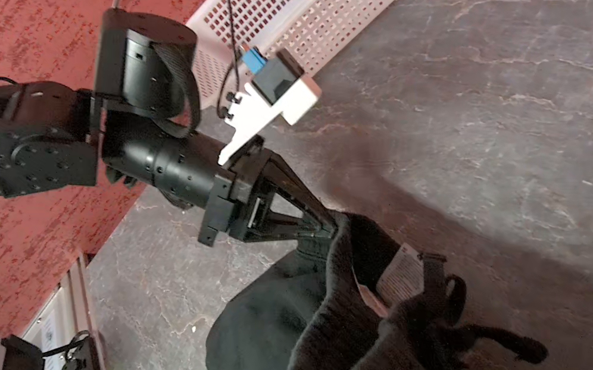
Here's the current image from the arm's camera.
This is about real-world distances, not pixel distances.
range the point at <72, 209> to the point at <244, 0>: 0.475 m
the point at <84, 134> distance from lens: 0.308 m
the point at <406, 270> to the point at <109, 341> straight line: 0.482 m
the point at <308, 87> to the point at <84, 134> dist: 0.177 m
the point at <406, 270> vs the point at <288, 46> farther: The point at <288, 46>
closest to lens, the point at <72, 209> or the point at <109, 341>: The point at <109, 341>
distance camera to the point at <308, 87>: 0.296 m
